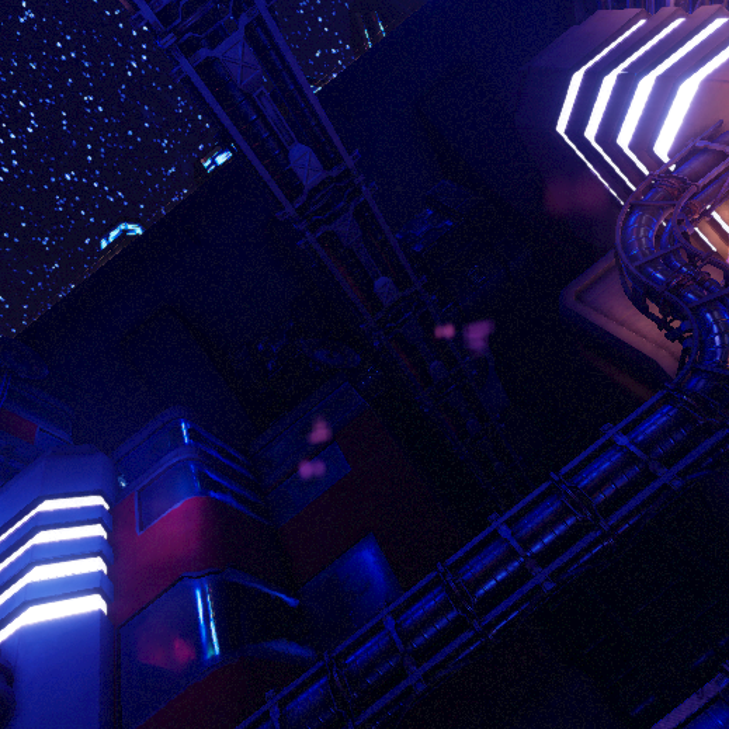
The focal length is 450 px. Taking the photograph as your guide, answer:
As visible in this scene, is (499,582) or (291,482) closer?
(499,582)

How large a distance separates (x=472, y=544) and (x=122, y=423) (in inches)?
2577

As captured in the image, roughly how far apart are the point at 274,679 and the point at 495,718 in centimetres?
1044

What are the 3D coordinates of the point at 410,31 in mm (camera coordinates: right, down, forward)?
(6283, -43403, 61334)

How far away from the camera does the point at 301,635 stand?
2573cm

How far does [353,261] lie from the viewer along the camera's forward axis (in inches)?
616

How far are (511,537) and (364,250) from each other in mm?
10714

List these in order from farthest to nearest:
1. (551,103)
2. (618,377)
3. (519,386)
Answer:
(519,386) → (551,103) → (618,377)

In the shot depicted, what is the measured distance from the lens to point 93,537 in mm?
27607

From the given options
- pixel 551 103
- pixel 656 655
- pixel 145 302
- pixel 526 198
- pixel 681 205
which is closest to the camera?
pixel 681 205

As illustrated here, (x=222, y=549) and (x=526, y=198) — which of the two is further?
(x=526, y=198)

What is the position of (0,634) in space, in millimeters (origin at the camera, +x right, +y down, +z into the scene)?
(-18893, 14111, 23673)

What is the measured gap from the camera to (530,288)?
60213mm

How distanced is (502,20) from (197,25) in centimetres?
6453

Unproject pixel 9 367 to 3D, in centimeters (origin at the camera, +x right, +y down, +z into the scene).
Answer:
(-3268, 41, 4341)

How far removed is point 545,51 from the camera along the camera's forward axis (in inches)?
1296

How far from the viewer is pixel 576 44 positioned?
30.0 meters

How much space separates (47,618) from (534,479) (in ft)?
114

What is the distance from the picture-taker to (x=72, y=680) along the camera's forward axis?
20.9 meters

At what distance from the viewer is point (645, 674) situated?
22.6m

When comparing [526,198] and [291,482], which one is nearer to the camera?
[291,482]

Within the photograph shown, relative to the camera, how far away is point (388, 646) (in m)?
14.6

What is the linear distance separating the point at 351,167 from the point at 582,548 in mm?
13410
